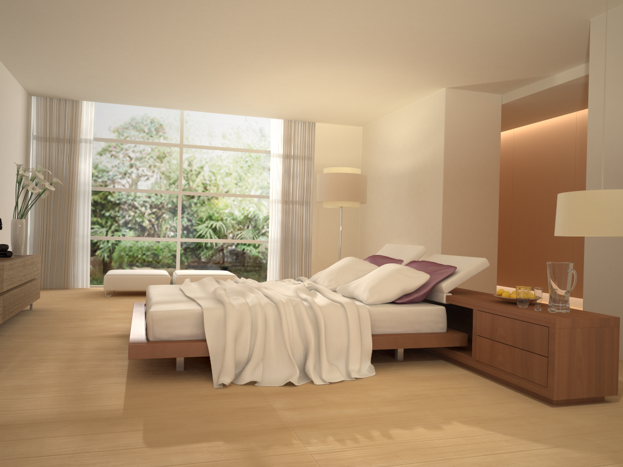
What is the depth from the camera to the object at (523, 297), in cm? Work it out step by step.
Opposite edges: (523, 286), (523, 308)
True size across the line of sight ≈ 15.2 cm
Size in the image = 308 − 286 = 22 px
Focal length ≈ 540 px
Depth = focal length × true size ÷ size in the image = 540 × 15.2 ÷ 22 = 373.1 cm
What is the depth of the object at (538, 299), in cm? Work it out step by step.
Opposite edges: (538, 287), (538, 311)
True size across the line of sight ≈ 16.1 cm
Size in the image = 311 − 287 = 24 px
Depth = focal length × true size ÷ size in the image = 540 × 16.1 ÷ 24 = 362.2 cm
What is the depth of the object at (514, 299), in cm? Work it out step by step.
Opposite edges: (494, 296), (535, 300)
True size across the line of sight ≈ 30.3 cm
Size in the image = √((535 − 494)² + (300 − 296)²) = 41 px
Depth = focal length × true size ÷ size in the image = 540 × 30.3 ÷ 41 = 399.1 cm
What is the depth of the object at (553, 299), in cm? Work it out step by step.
Opposite edges: (553, 288), (552, 312)
True size across the line of sight ≈ 15.5 cm
Size in the image = √((553 − 552)² + (312 − 288)²) = 24 px
Depth = focal length × true size ÷ size in the image = 540 × 15.5 ÷ 24 = 348.8 cm
